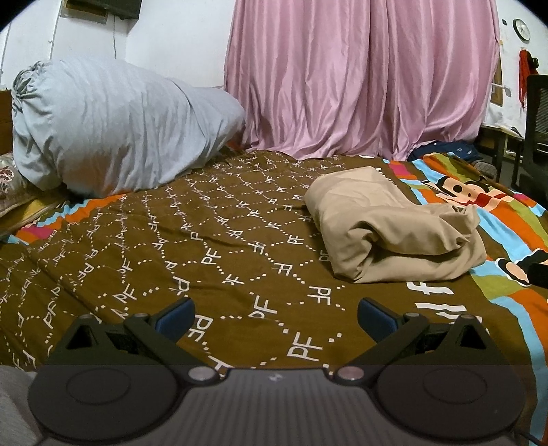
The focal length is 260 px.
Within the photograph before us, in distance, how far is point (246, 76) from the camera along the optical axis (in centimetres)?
120.0

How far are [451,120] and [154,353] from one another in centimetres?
176.3

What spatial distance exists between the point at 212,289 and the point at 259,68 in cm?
129.0

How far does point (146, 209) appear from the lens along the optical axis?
54.0cm

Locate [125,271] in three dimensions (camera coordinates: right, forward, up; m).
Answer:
(-0.208, 0.304, -0.045)

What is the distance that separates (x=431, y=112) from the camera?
3.824ft

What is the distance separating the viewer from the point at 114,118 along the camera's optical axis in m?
0.550

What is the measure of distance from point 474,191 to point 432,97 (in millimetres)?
844

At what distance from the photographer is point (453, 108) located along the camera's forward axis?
1.159 meters

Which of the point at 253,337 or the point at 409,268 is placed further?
the point at 409,268

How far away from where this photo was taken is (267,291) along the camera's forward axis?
292 mm

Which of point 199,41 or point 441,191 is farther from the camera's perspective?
point 199,41

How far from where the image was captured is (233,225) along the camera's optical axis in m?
0.471

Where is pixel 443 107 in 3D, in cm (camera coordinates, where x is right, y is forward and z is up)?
(101.8, 115.5, 79.7)

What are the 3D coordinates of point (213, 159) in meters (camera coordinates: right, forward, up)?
(-0.267, 1.022, 0.335)

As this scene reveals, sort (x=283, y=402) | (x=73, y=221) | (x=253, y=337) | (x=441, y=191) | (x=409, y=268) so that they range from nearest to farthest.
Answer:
(x=283, y=402) < (x=253, y=337) < (x=409, y=268) < (x=73, y=221) < (x=441, y=191)

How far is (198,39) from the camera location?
3.895 ft

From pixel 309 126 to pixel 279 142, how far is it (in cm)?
21.1

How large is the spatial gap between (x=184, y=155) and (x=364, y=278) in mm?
712

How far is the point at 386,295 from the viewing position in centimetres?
28.4

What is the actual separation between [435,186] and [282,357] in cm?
87.3

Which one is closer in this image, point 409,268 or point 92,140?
point 409,268

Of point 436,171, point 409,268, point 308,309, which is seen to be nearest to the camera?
point 308,309
